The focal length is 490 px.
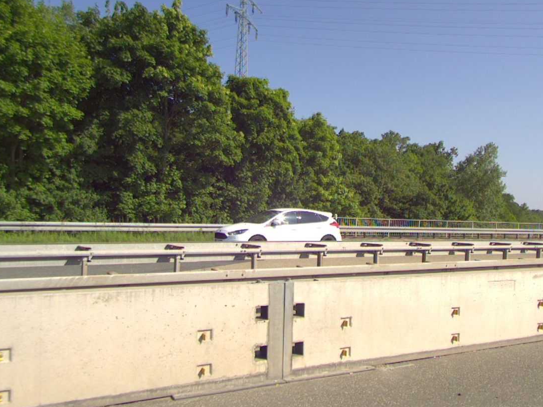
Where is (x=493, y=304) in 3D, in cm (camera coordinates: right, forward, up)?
(263, 573, -115)

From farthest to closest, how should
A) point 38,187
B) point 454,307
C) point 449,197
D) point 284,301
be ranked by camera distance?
point 449,197 → point 38,187 → point 454,307 → point 284,301

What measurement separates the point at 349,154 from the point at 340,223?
38.0 m

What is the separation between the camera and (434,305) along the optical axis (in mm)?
5299

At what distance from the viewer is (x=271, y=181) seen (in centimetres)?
2792

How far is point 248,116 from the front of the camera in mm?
25941

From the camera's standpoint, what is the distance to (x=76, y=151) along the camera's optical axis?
69.8ft

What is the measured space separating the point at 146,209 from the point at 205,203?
122 inches

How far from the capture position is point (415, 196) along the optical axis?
4903 cm

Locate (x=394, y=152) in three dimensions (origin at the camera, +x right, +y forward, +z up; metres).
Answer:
(13.50, 53.84, 5.41)

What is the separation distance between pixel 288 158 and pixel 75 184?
39.8ft

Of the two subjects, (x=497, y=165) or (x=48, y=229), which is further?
(x=497, y=165)

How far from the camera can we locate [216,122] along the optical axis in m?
24.8

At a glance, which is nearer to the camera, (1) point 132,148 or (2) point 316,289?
(2) point 316,289

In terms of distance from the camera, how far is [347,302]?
15.6 ft

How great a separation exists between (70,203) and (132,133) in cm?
574

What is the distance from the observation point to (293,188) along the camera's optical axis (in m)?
27.7

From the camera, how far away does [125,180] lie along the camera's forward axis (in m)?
22.8

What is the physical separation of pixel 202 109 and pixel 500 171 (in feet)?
189

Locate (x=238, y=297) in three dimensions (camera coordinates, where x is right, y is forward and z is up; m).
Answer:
(-0.28, 4.20, -0.78)

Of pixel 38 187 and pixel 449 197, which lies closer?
pixel 38 187

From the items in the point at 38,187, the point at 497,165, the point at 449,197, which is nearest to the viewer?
the point at 38,187

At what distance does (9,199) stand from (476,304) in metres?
18.8
